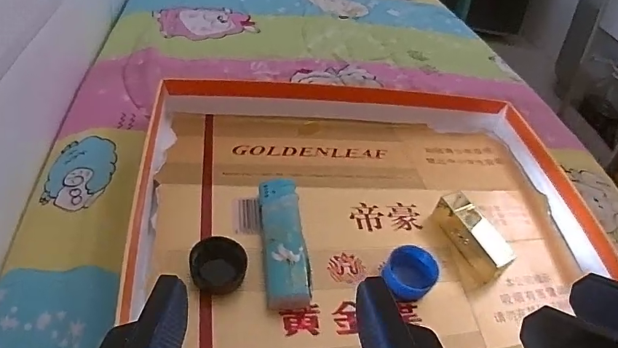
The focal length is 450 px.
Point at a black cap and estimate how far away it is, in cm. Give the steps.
Location: (216, 258)
Edges: (189, 265), (247, 265)
Size in the image = 247 - 189 = 58 px
True size: about 3.0 cm
Depth = focal length * true size / size in the image = 450 * 3.0 / 58 = 23.3 cm
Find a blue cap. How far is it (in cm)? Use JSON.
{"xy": [410, 271], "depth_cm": 24.3}
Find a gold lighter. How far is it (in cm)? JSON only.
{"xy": [479, 242], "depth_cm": 24.8}
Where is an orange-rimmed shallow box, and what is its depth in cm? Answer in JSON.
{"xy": [370, 159], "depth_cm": 32.4}
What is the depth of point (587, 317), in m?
0.136
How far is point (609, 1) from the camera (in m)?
1.131
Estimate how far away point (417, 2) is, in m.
0.670
